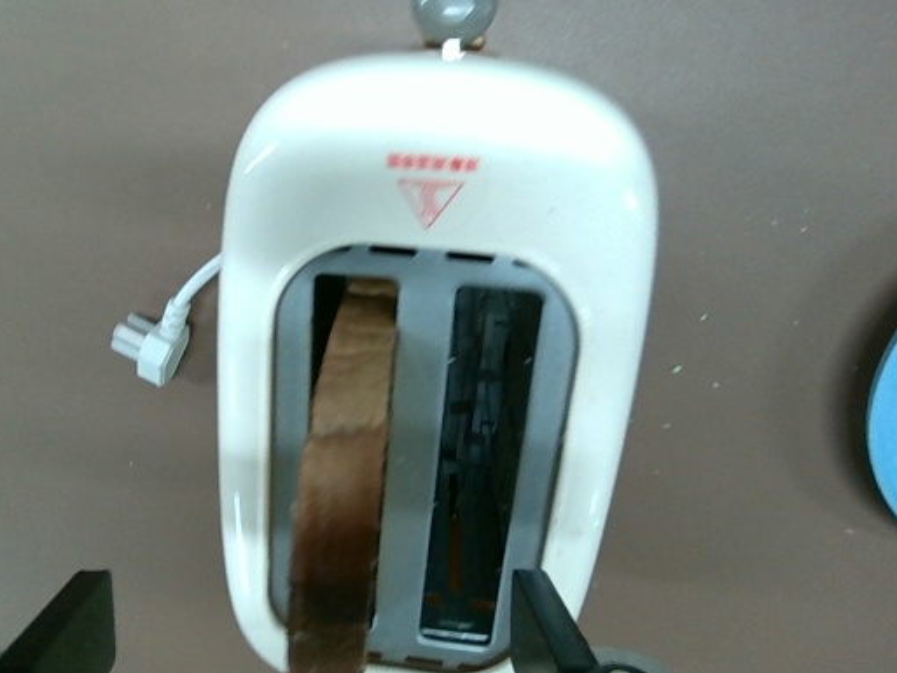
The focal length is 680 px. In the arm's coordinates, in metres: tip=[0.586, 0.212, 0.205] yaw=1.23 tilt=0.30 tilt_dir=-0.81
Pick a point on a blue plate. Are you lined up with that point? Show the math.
Blue plate: at (885, 457)
Going straight down, the gripper lands at: (314, 584)
Offset right in the image: about 0.250 m
Offset up in the image: about -0.066 m (measured in the arm's xy plane; from this camera angle, the point appears above the landing spot)
Image right, in the arm's axes = (cos(yaw), sin(yaw)) = (cos(1.23), sin(1.23)) = (0.334, 0.942)
Image up, in the arm's axes = (-sin(yaw), cos(yaw)) = (-0.942, 0.334)
Move = offset right * image right + offset up * image up = 0.250 * (0.334, 0.942) + (-0.066) * (-0.942, 0.334) = (0.146, 0.213) m
New position = tip + move = (0.586, 0.212) + (0.146, 0.213) = (0.732, 0.425) m
Distance to move = sqrt(0.146^2 + 0.213^2) = 0.258 m
Lined up (within 0.02 m)? 0.258 >= 0.02, so no
